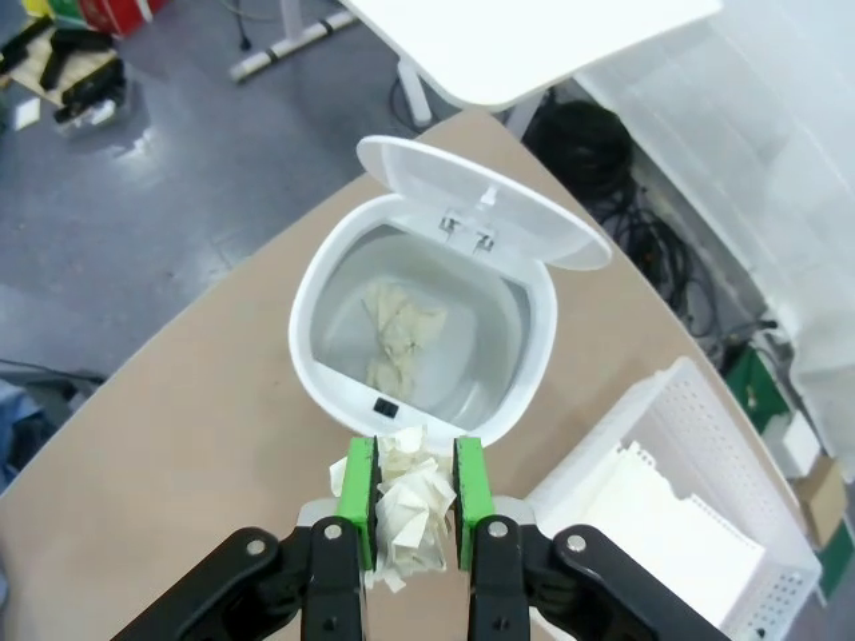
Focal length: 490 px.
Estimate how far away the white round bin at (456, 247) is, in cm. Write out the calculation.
Real span ≈ 13.2 cm
Opposite edges: (316, 256), (549, 353)
Span in pixels = √((549 - 316)² + (353 - 256)²) = 252 px
Depth = focal length × real span / span in pixels = 490 × 13.2 / 252 = 25.7 cm
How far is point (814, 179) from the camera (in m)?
0.960
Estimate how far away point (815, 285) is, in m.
1.145
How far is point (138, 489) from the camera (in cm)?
32.6
